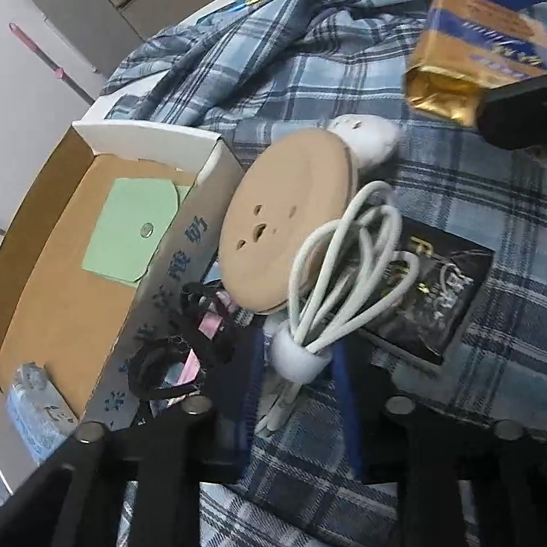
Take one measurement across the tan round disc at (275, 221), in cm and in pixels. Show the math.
Real span ~ 7.8 cm
Opposite edges: (231, 293), (332, 133)
Span in the image = sqrt((332 - 231)**2 + (293 - 133)**2) = 189 px
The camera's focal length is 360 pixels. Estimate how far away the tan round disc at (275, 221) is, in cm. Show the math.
Depth = focal length * real span / span in the image = 360 * 7.8 / 189 = 14.9 cm
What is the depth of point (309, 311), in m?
0.111
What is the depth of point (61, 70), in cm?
74.6
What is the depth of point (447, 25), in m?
0.096
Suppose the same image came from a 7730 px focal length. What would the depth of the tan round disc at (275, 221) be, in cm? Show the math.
Depth = focal length * real span / span in the image = 7730 * 7.8 / 189 = 319.0 cm
